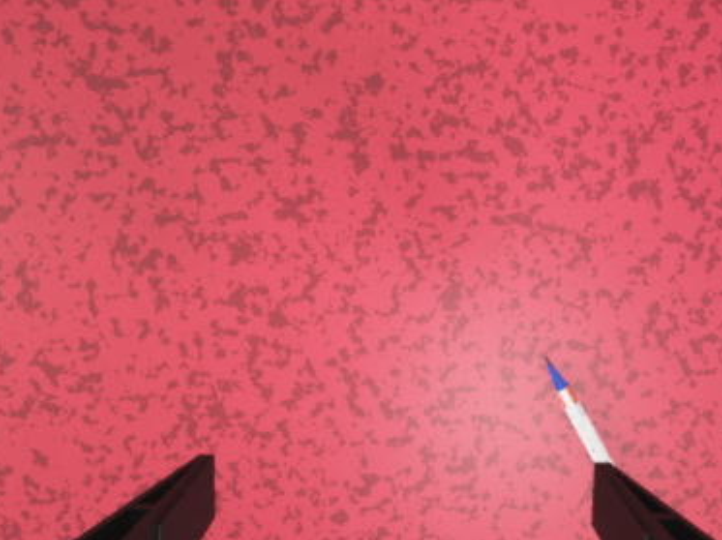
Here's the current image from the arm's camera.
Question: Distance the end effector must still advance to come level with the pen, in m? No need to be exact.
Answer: 0.12m

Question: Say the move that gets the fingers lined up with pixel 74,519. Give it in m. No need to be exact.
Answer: 0.15m to the left, then 0.07m down

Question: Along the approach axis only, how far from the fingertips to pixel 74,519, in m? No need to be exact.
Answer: 0.12m

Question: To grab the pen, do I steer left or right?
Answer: Right

